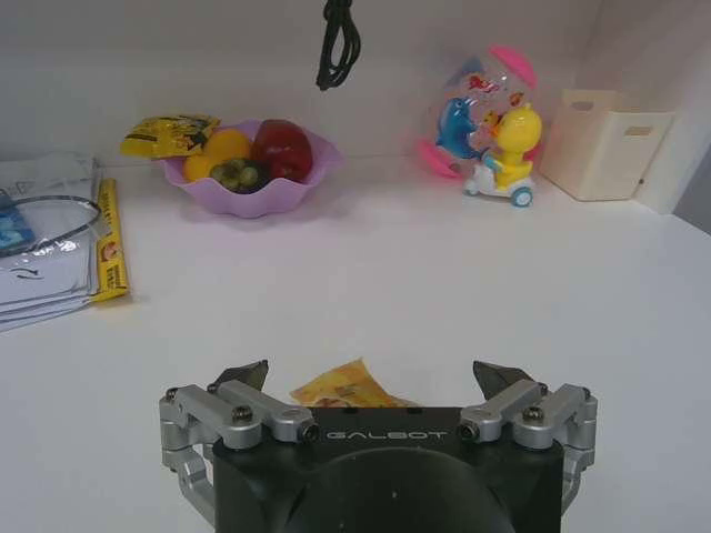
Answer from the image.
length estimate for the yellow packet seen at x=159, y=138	9.6 cm.
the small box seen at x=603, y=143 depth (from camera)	54.8 cm.
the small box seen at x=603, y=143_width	13.4 cm.
